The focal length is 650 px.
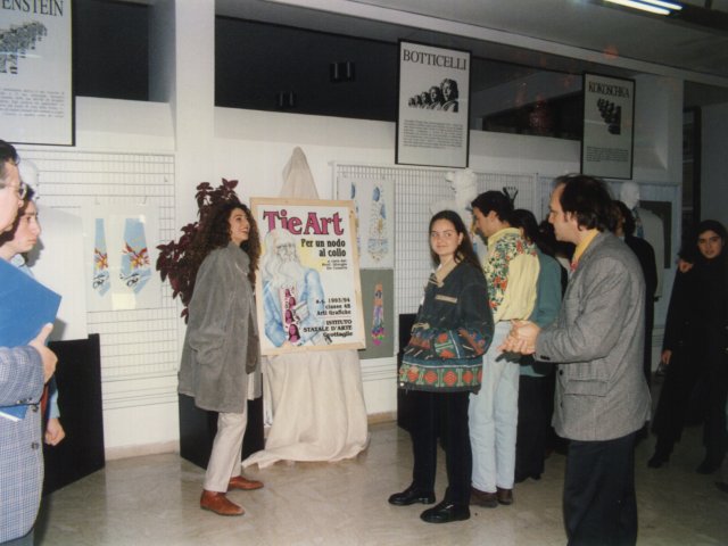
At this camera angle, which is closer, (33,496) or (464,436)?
(33,496)

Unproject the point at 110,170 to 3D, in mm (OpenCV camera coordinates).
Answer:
(-1644, -669, 4234)

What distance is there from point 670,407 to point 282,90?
250 inches

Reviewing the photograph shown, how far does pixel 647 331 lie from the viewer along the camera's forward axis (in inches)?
180

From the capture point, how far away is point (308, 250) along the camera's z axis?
14.5 ft

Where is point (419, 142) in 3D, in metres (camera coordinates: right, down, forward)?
(0.45, -1.06, 5.28)

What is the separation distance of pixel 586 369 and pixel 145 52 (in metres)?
6.56

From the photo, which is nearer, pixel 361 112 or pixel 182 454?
pixel 182 454

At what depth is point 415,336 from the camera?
10.8 ft

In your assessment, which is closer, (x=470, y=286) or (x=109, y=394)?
(x=470, y=286)

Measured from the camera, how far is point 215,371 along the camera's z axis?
3.26 metres

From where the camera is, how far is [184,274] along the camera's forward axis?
4.07 metres

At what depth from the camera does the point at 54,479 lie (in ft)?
12.0

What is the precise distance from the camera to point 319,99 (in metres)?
8.95

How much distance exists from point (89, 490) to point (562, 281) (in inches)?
125

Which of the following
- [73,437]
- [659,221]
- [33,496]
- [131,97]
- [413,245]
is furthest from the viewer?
[131,97]

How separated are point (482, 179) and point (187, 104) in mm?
2572

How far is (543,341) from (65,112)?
10.6 ft

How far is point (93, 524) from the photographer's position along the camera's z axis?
3293mm

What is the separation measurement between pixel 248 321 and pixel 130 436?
5.18 feet

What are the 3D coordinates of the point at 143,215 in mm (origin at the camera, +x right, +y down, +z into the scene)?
(-1457, -380, 4316)

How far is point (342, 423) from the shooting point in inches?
171

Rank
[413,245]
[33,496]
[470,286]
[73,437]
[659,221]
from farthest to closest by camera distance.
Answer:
[659,221], [413,245], [73,437], [470,286], [33,496]
